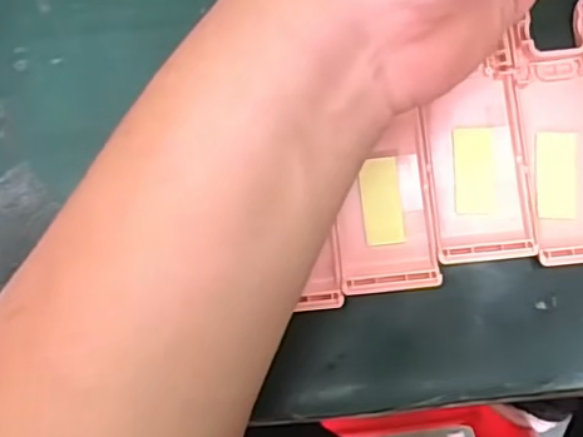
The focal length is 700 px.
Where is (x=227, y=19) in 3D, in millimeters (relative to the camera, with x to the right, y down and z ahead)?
(-16, -51, 176)

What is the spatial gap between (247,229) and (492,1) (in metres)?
0.100

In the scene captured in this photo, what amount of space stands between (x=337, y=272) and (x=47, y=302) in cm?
11.4

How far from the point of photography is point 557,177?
0.274m

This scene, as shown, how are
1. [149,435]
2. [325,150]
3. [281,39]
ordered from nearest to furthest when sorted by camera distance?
[281,39] < [325,150] < [149,435]

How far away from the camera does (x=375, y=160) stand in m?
0.281

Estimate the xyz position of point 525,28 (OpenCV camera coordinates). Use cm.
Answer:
(9.6, -7.8, 27.2)

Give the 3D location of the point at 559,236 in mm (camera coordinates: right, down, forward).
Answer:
(106, 7, 270)

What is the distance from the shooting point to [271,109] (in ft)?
0.576

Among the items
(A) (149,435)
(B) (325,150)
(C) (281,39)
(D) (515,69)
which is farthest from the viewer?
(D) (515,69)

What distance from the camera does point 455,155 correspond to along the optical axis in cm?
28.0

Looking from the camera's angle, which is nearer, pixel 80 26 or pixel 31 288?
pixel 31 288

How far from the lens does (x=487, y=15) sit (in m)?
0.198

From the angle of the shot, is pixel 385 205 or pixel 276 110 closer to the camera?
pixel 276 110

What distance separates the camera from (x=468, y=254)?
271 millimetres

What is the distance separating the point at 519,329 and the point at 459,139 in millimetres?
80

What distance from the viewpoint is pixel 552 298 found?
277 mm

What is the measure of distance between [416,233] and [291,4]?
0.137 meters

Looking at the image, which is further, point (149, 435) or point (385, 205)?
point (385, 205)

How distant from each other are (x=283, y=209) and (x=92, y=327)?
63 millimetres

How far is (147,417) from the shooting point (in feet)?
0.689

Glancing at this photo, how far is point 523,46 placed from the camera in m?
0.272

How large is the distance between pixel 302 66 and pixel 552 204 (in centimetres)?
14.7
